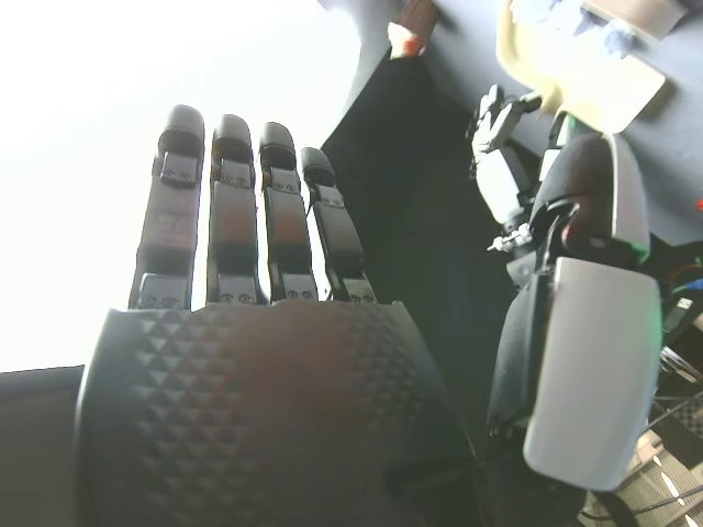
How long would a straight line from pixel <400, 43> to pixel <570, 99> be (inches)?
Best guess: 11.9 in.
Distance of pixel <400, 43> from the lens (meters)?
Approximately 0.605 m.
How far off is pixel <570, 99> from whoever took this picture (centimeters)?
48.3 cm.
